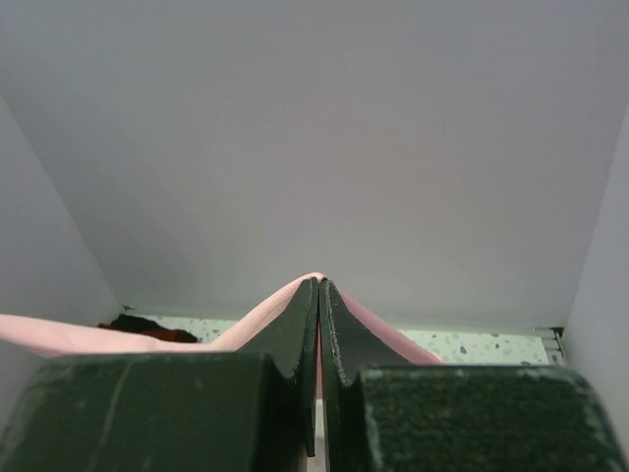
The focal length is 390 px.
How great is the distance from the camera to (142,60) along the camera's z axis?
716mm

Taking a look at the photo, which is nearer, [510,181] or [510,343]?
[510,181]

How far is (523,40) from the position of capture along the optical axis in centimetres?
57.5

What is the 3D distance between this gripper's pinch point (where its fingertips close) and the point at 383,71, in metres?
0.584

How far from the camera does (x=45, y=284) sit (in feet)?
3.068

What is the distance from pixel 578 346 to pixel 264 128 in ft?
2.505

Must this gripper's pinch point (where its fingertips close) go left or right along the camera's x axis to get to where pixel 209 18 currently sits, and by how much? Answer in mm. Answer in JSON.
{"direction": "left", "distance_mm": 190}

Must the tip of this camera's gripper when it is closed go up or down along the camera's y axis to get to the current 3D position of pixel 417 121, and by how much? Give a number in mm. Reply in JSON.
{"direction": "up", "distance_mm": 228}

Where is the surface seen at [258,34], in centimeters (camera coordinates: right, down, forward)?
(-10.7, -35.0, 64.8)

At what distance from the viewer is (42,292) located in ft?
3.039

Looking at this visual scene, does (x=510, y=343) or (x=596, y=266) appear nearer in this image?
(x=596, y=266)

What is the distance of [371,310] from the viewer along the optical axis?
0.942 meters

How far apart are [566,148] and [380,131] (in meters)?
0.314

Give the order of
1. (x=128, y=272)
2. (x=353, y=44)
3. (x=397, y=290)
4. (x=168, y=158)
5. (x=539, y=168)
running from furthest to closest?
(x=128, y=272)
(x=397, y=290)
(x=168, y=158)
(x=539, y=168)
(x=353, y=44)

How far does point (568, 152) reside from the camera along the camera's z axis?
0.648m

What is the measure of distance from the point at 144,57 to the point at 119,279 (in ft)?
2.084

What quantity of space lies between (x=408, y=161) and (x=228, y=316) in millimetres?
637

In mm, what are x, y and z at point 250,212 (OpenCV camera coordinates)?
(-160, -65, 857)

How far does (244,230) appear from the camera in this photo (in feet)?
2.919

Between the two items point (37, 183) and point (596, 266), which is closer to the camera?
point (596, 266)

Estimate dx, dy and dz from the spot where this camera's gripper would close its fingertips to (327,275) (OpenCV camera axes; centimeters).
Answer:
(1.4, 6.1, 76.1)

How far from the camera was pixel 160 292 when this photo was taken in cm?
107.7

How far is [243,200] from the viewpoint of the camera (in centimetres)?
84.2

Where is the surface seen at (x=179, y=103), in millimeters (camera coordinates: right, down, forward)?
(-279, -269, 749)

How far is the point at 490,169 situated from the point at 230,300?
0.704 m

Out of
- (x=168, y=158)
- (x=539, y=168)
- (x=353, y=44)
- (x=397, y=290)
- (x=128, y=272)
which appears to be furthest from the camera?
(x=128, y=272)

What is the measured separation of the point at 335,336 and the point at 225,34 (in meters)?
0.705
